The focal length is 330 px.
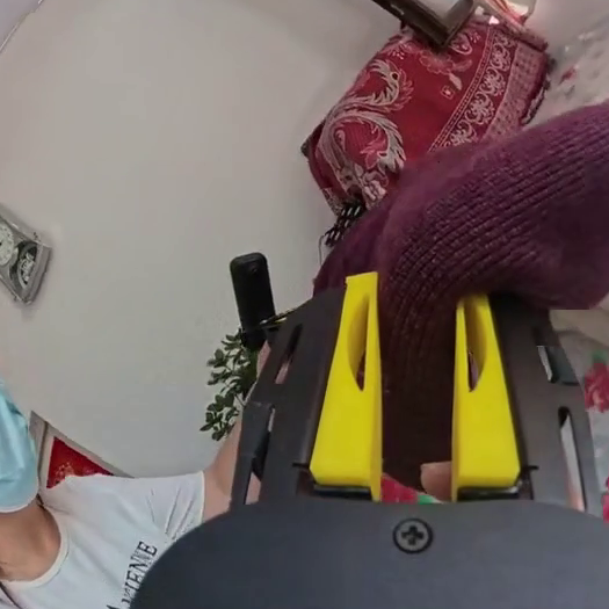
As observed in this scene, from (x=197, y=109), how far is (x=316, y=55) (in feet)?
2.050

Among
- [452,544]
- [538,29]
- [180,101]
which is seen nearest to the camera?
[452,544]

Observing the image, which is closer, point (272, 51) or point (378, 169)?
point (378, 169)

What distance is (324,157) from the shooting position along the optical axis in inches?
48.02

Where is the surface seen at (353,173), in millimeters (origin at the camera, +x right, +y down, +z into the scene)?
(156, -460, 1084)

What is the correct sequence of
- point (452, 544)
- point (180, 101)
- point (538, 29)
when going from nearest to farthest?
1. point (452, 544)
2. point (538, 29)
3. point (180, 101)

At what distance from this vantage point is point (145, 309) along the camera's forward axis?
4.526 feet

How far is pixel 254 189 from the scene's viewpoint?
1390 mm

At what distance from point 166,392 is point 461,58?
1.803 metres

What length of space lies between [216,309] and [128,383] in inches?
21.22

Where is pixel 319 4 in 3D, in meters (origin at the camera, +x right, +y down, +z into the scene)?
(-0.041, -1.556, 1.289)

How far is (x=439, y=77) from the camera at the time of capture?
35.31 inches

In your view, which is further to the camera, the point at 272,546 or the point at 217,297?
the point at 217,297

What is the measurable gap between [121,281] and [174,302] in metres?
0.261

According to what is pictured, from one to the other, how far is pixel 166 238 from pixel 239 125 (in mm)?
581

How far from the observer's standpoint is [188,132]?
132.7cm

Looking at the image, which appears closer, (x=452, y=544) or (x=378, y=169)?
(x=452, y=544)

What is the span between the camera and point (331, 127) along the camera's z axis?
1005 millimetres

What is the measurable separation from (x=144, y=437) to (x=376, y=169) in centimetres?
149.1

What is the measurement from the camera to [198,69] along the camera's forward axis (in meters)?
1.291

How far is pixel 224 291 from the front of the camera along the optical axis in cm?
141.3

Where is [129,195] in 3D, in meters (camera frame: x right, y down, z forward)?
(-0.792, -0.449, 1.324)

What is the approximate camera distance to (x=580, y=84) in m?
0.646
